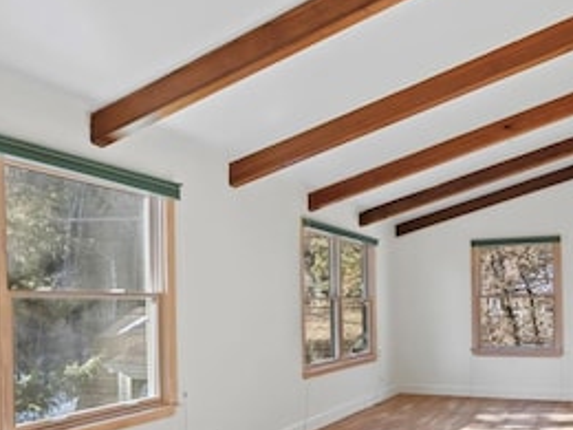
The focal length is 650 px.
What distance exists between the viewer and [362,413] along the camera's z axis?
6.68 meters

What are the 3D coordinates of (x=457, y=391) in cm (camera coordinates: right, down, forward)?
(211, 217, 759)

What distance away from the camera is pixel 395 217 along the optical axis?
768 cm

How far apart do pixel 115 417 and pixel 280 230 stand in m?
2.33

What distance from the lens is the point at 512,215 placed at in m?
7.57

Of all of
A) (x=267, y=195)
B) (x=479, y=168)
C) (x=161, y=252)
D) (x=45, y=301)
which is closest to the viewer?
(x=45, y=301)

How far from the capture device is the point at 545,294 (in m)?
7.34

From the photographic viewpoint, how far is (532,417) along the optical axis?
603 centimetres

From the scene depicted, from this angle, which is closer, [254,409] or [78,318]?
[78,318]

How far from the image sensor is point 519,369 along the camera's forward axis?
7.29 meters

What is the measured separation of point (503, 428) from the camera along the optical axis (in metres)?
5.58

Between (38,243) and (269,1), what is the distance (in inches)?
65.3

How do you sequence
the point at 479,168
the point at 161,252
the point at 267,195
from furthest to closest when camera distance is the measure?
the point at 479,168, the point at 267,195, the point at 161,252

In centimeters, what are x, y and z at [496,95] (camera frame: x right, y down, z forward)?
(158, -87, 477)

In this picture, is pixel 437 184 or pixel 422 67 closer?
pixel 422 67

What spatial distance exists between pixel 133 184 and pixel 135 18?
1185 millimetres

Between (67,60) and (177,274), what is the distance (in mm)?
1480

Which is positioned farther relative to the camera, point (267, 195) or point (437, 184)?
point (437, 184)

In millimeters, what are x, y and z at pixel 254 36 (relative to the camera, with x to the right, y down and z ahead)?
(-119, -825, 3290)

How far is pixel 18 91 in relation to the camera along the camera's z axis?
342cm

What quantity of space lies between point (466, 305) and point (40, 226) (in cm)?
548

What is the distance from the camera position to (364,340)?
735cm

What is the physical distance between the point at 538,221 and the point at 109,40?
5.72 metres
